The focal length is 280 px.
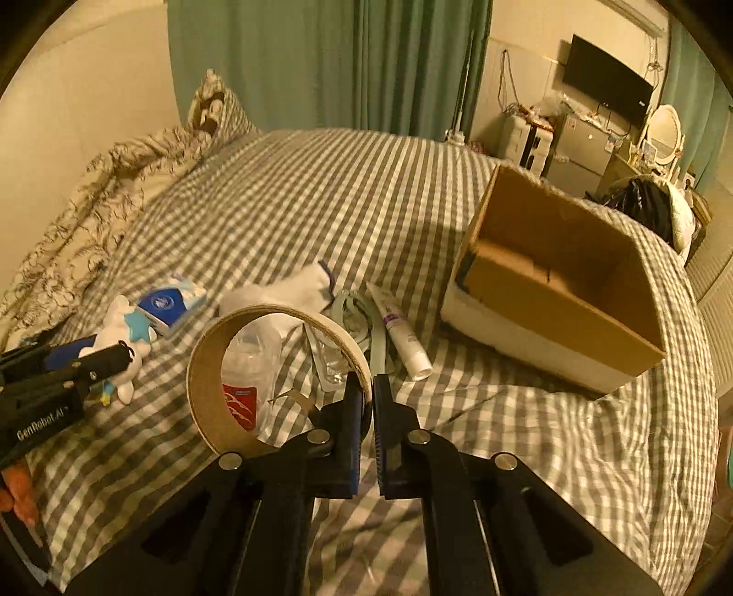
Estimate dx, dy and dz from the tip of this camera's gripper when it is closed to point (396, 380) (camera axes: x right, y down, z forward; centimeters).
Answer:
(2.4, 2.5, 10.3)

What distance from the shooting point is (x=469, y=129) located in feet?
5.570

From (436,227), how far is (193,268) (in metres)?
0.321

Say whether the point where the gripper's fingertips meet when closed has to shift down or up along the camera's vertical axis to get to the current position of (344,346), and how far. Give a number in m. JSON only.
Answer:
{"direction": "up", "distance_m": 0.021}

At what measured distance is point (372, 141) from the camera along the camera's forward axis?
528 millimetres

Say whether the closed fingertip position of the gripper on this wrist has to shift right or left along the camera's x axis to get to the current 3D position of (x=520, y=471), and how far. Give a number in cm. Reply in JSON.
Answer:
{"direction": "right", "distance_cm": 4.0}

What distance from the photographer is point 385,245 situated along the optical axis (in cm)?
35.2

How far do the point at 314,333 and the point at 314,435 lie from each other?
0.204m

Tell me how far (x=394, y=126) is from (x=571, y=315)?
2223 mm

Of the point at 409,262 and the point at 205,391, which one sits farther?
the point at 409,262

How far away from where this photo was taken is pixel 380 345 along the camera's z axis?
0.808 ft

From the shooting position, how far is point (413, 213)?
383 mm

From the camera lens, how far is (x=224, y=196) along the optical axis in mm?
405

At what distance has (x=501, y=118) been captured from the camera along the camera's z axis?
59.88 inches

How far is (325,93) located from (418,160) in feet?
4.610

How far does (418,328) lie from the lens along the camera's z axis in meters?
0.274

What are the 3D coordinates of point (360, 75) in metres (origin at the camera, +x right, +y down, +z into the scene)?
(-0.040, -1.714, 1.574)

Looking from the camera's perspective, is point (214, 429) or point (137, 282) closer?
point (214, 429)

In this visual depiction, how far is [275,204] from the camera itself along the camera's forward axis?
390 mm

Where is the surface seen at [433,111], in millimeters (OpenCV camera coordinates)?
(507, -1475, 1710)

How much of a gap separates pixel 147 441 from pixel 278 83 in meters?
1.396

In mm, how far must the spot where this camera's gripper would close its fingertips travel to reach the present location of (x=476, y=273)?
116

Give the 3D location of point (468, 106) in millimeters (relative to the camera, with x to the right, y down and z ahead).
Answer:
(747, -1461, 1575)

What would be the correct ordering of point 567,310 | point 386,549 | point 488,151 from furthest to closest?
point 488,151 → point 567,310 → point 386,549

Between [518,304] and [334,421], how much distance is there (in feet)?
0.530

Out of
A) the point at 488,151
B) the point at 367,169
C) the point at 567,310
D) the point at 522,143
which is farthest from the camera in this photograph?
the point at 488,151

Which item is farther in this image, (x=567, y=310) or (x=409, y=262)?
(x=409, y=262)
